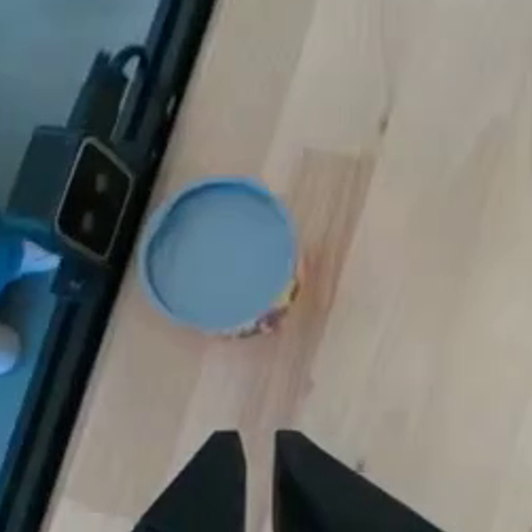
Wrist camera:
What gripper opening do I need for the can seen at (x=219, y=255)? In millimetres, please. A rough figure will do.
My estimate is 64 millimeters.
